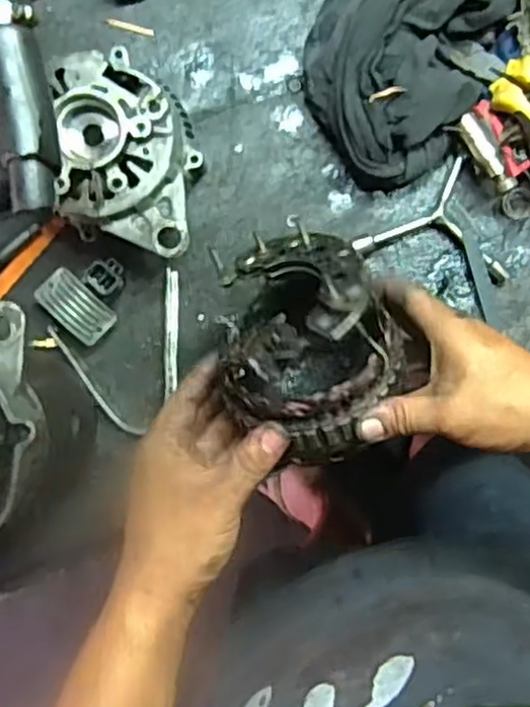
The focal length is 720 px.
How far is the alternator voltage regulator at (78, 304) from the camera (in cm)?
56.4
